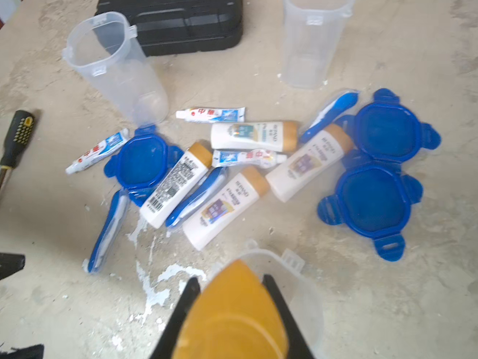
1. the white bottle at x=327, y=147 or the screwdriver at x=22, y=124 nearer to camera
The white bottle.
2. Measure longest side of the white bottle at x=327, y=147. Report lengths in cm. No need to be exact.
Around 12 cm.
